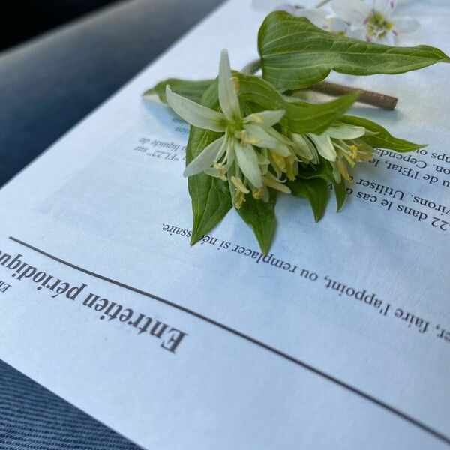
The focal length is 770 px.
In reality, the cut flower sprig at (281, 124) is 55 millimetres wide.
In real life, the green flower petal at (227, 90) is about 19 millimetres long.
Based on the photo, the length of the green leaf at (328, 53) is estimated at 56 millimetres.
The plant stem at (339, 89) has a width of 4 millimetres.
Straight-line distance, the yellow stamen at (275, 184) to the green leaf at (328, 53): 42 millimetres.
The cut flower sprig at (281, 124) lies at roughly 208 millimetres from the camera.
